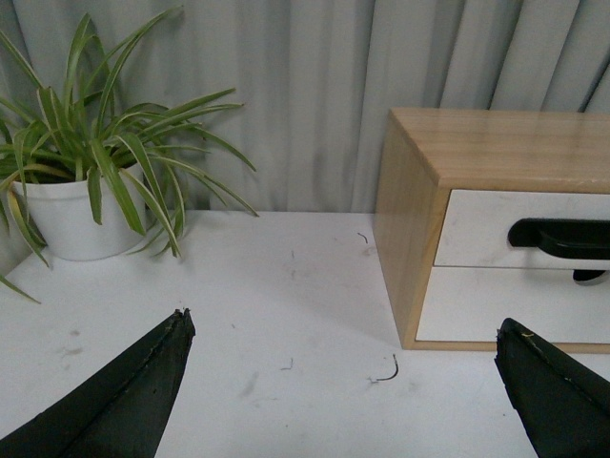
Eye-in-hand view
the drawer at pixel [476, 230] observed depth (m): 0.345
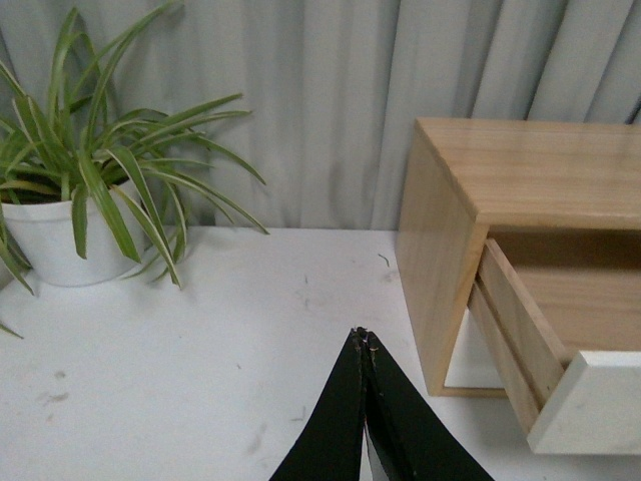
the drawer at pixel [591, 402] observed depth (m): 0.201
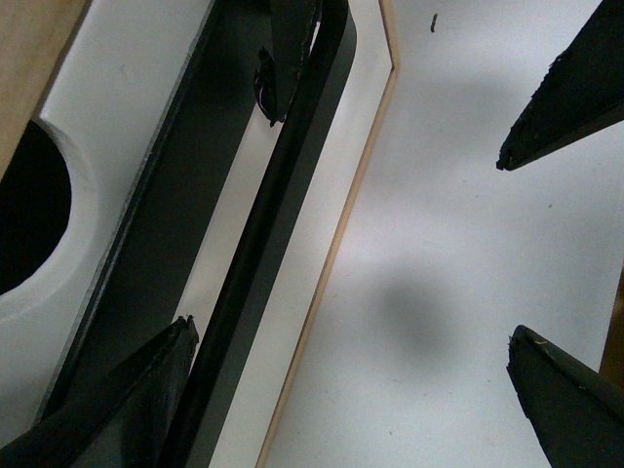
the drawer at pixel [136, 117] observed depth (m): 0.088
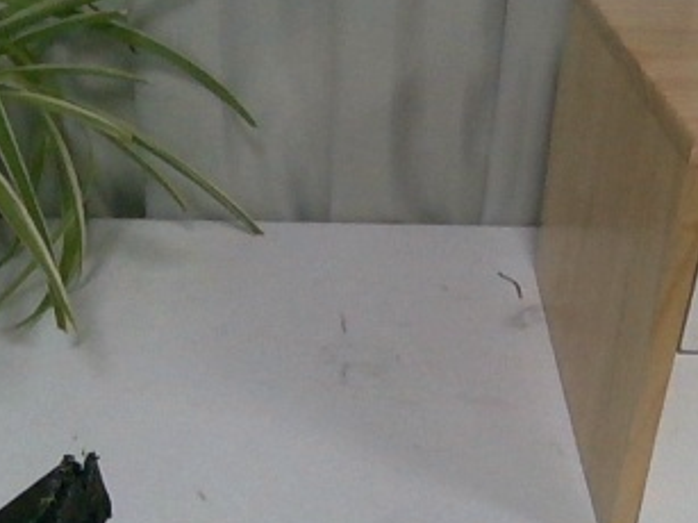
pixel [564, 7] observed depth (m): 0.600
